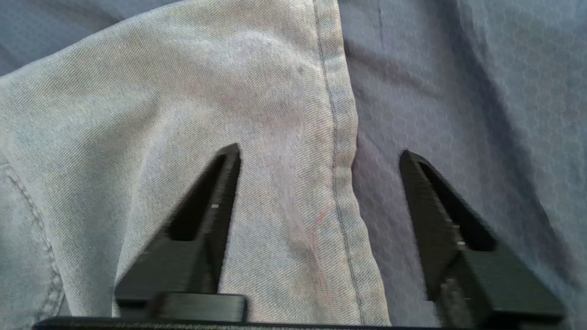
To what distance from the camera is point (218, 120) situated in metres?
0.209

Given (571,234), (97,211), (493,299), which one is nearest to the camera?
(493,299)

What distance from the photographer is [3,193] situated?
0.236m

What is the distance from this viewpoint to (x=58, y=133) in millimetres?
214

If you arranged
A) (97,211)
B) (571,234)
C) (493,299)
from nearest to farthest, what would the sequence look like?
(493,299) < (571,234) < (97,211)

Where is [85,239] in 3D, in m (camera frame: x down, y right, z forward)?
(0.053, -0.151, 0.210)

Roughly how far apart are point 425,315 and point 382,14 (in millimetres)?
193

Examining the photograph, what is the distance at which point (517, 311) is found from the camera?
62 mm

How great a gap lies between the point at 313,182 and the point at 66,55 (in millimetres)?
209

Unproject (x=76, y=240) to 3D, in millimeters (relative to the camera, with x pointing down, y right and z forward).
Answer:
(53, -156, 208)

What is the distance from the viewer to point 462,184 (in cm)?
17.3

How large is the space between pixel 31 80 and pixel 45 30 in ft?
0.189

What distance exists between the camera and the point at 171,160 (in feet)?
0.690

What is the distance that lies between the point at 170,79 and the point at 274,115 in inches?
3.74

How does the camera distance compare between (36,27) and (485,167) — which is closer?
(485,167)

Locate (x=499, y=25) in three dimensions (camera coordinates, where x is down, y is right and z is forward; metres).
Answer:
(-0.087, 0.126, 0.180)

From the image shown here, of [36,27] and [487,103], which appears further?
[36,27]

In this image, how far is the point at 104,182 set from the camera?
22.0cm

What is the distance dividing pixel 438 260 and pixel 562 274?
0.121 meters

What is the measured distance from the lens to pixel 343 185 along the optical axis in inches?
6.96

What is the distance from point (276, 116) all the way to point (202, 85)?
0.222 ft

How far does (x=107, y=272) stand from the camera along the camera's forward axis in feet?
0.692
